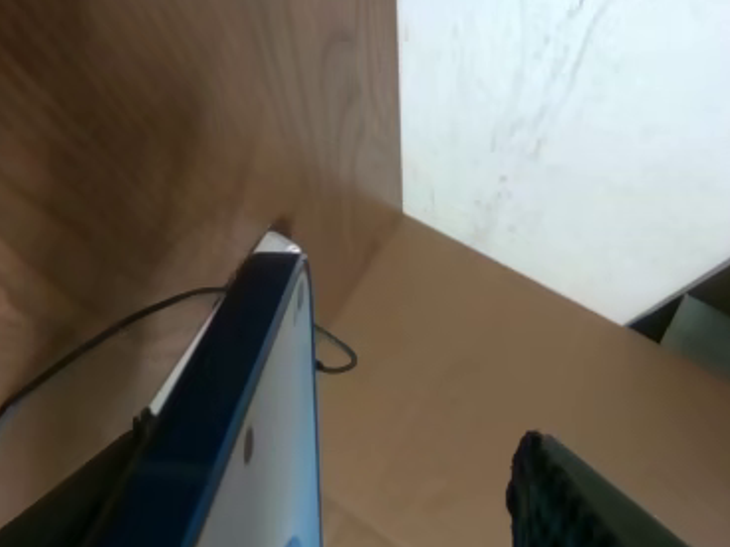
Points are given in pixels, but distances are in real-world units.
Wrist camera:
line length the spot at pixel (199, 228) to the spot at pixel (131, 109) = 139 mm.
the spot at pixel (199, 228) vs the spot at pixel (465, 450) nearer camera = The spot at pixel (199, 228).
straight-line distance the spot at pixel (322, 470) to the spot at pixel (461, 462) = 190 mm.
